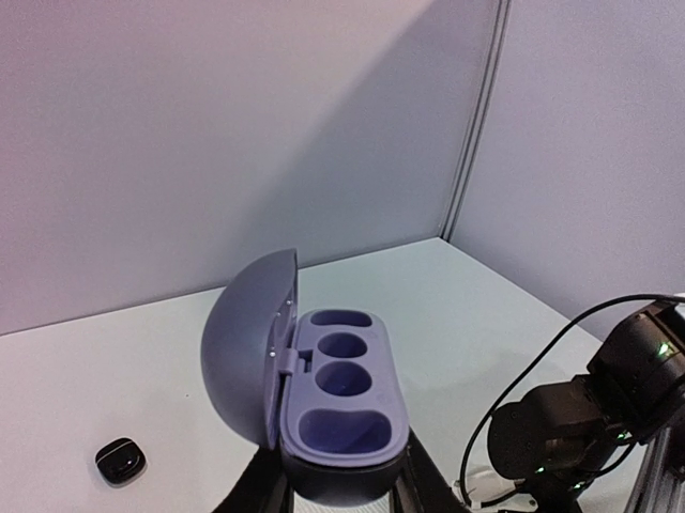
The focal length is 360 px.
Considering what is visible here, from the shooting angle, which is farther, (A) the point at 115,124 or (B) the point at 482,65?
(B) the point at 482,65

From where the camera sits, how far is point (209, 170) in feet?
1.665

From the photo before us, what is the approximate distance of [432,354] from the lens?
556 mm

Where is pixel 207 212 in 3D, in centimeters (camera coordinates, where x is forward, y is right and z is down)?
(53.9, -20.6, -6.0)

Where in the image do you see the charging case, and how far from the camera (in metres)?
[343,428], 0.070 metres

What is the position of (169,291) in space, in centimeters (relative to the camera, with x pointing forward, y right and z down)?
(55.9, -28.3, 6.7)

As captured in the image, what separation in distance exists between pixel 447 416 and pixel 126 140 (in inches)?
22.35

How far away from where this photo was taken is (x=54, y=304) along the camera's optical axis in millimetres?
432

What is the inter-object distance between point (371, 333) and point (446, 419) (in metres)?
0.422

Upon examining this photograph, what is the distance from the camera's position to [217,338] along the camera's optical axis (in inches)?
3.13

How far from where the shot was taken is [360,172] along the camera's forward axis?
2.304 ft

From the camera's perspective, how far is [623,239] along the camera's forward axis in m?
0.631

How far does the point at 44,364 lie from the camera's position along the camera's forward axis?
0.371m

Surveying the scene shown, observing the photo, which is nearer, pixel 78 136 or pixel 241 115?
pixel 78 136

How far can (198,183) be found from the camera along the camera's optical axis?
0.507 m

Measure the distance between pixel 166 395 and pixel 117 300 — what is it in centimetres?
20.1

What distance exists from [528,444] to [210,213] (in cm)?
51.2

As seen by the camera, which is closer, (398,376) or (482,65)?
(398,376)
